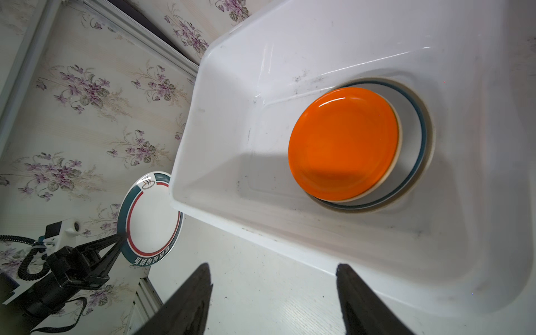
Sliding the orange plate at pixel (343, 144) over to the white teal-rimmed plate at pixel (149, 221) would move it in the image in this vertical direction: down.
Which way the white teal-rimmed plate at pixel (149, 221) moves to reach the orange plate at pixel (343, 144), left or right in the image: right.
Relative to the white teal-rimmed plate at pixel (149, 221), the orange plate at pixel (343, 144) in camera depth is closer.
